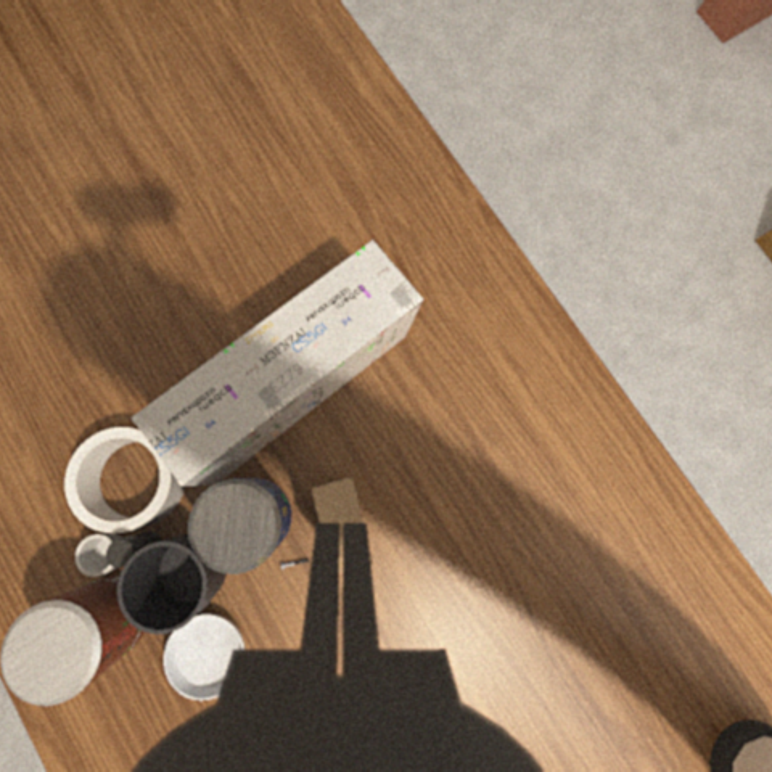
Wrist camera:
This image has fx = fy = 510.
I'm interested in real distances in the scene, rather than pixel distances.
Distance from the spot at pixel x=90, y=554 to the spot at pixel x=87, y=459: 9 cm
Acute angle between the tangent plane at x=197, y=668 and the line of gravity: 90°
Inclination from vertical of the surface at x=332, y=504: 90°
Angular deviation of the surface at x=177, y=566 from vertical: 90°
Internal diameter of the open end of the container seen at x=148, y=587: 7 cm
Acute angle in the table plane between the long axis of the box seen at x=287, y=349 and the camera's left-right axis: 39°
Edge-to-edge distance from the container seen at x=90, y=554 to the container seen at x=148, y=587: 3 cm
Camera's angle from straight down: 12°
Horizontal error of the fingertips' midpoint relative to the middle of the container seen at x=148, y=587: 16 cm
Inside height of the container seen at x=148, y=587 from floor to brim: 9 cm
